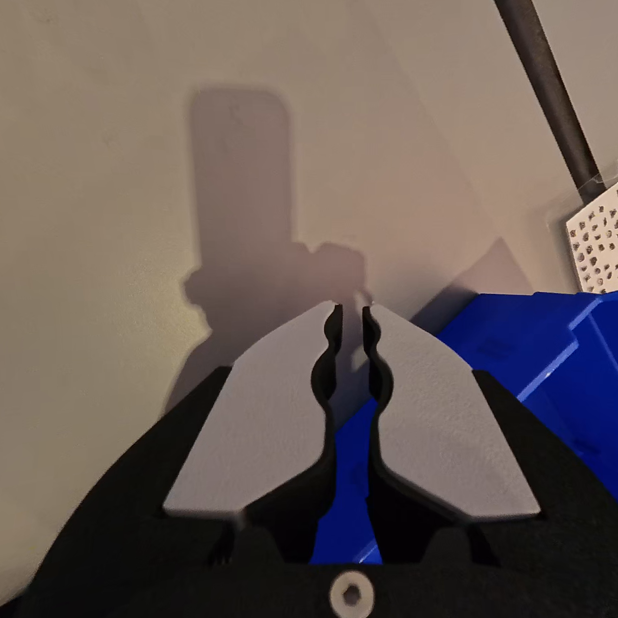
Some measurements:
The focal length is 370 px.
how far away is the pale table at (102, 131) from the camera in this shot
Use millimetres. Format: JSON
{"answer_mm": 192}

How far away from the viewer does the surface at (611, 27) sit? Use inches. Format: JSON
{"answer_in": 9}

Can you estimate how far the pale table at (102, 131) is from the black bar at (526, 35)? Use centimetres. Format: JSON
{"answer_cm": 24}

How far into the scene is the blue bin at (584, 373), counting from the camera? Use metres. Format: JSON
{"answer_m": 0.21}

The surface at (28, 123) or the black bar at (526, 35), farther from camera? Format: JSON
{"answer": "black bar at (526, 35)"}

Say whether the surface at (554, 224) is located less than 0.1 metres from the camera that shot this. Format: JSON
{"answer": false}

